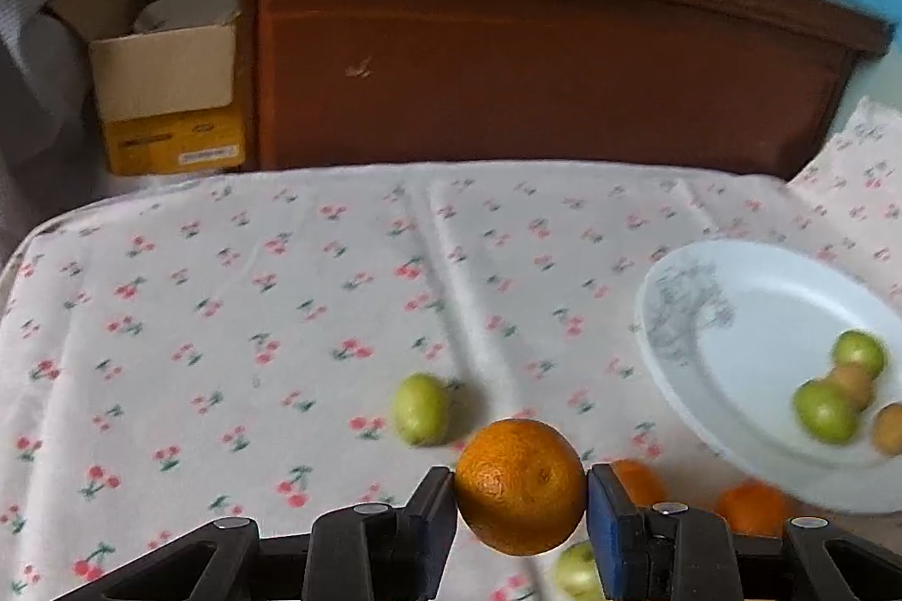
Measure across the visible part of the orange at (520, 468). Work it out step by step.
Real size ≈ 3.3 cm
Endpoints: (520, 419), (520, 556)
Size in pixels = 556 − 419 = 137 px
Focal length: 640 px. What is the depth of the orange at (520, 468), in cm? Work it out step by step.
Depth = focal length × real size / size in pixels = 640 × 3.3 / 137 = 15.4 cm
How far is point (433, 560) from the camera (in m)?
0.111
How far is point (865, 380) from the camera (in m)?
0.306
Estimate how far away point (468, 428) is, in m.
0.275
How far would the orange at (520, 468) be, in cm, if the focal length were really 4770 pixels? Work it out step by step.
Depth = focal length × real size / size in pixels = 4770 × 3.3 / 137 = 114.9 cm
